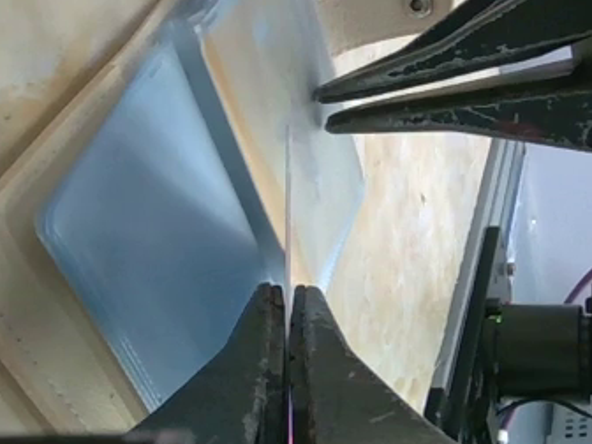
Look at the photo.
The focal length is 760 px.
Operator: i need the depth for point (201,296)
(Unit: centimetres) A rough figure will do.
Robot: 17
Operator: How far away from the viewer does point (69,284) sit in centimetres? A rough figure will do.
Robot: 14
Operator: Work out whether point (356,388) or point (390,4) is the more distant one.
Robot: point (390,4)
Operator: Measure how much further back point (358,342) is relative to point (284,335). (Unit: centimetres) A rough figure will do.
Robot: 19
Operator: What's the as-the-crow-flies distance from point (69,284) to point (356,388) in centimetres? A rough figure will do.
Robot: 7
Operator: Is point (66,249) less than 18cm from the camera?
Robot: yes
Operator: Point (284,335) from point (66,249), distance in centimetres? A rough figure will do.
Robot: 4
